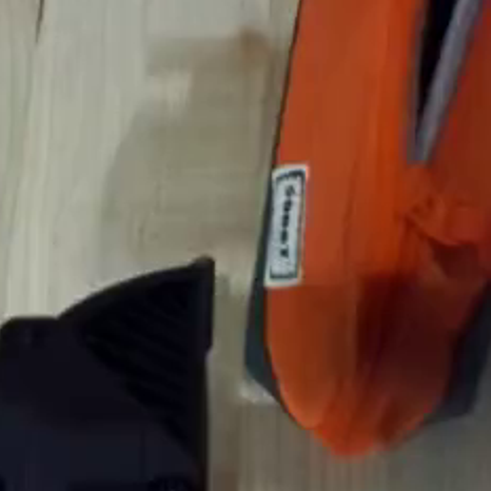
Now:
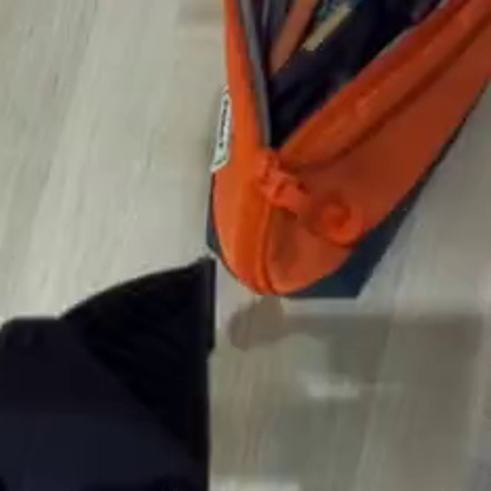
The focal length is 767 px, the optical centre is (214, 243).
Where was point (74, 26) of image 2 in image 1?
[4, 98]
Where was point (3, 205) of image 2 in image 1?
out of view
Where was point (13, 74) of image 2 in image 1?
out of view
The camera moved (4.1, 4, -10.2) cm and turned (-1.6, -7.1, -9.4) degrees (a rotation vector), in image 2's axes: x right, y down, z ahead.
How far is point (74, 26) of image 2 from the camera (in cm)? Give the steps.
Match in image 1: (4, 98)
Lens distortion: small
Without the rotation = (4, 98) rotated by (1.6, 7.1, 9.4) degrees = (129, 55)
Shift in x = 129 - 74 = 55 px
Pixels from centre = 129 - 214 = -85 px
Depth = (focal length * move right - pixels from centre * move ahead) / shift = (767 * 4.1 - (-85) * (-10.2)) / 55 = (3144.7 - 867) / 55 = 2277.7 / 55 = 41.4 cm
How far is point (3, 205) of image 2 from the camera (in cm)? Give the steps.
Match in image 1: out of view, so can't triangulate
Depth ≈ 39.9 cm
